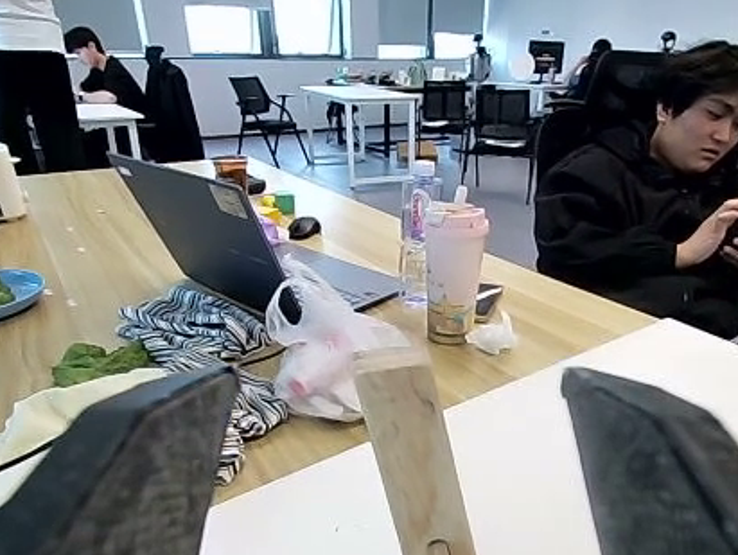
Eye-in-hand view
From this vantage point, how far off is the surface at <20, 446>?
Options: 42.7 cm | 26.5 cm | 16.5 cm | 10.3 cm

42.7 cm

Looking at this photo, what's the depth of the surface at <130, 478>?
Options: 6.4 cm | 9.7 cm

6.4 cm

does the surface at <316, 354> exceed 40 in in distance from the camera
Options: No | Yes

No

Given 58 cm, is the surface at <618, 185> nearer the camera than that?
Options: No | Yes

No

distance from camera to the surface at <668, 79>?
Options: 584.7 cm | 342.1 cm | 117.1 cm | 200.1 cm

117.1 cm

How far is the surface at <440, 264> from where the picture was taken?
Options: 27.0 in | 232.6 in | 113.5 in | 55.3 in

27.0 in

